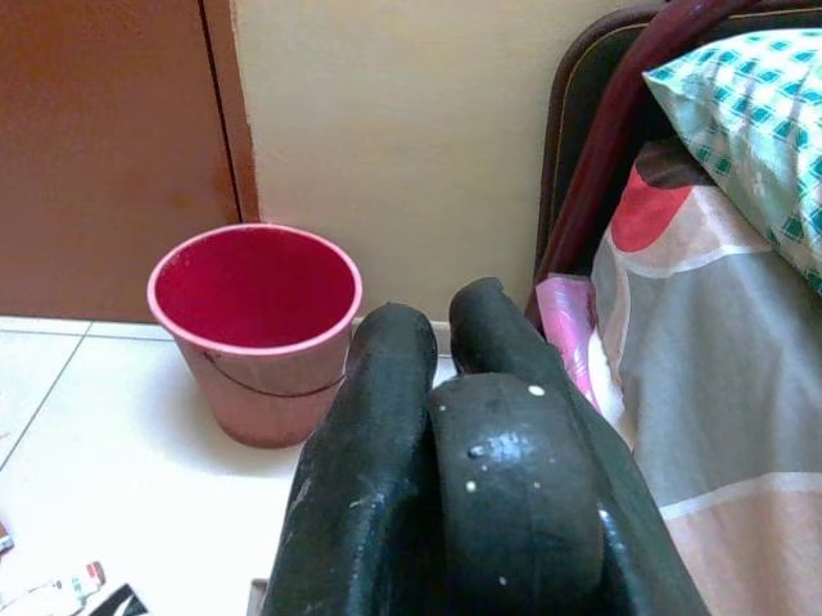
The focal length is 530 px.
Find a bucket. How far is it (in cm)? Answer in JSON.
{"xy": [254, 300], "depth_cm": 89.3}
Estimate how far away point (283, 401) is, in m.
0.760
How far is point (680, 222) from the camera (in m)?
0.493
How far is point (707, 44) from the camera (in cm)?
52.2
